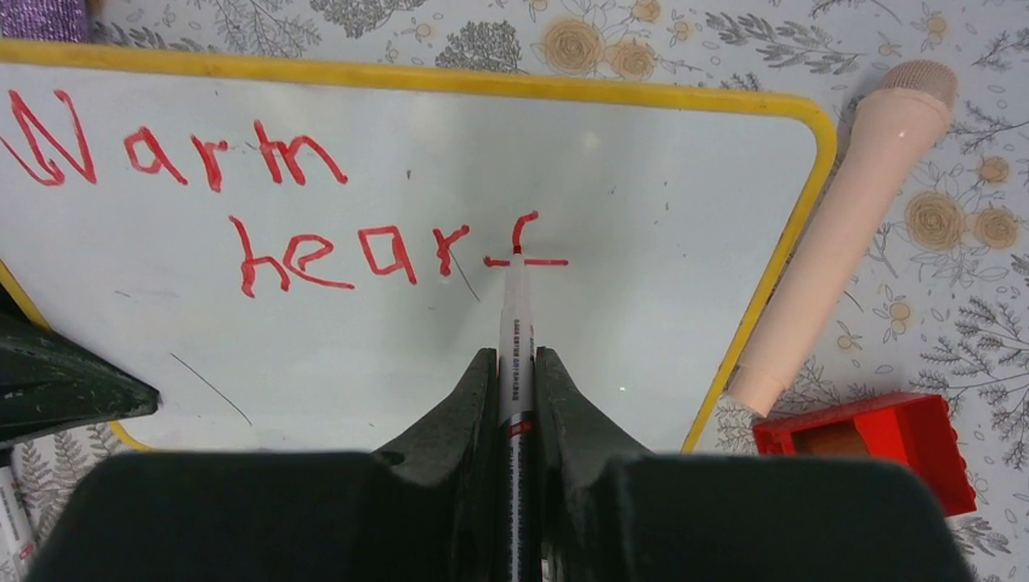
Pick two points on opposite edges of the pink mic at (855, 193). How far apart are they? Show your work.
True span ≈ 23.0 cm
Endpoints: (732, 396), (935, 63)
Span in pixels = √((935 − 732)² + (396 − 63)²) = 390 px
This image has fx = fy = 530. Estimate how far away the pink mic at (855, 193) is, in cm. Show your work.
Distance = focal length × true span ÷ span in pixels = 530 × 23.0 ÷ 390 = 31.3 cm
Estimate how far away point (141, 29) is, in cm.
33.6
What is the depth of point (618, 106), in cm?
15.8
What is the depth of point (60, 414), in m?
0.22
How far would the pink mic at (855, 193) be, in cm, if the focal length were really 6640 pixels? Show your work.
Distance = focal length × true span ÷ span in pixels = 6640 × 23.0 ÷ 390 = 391.6 cm
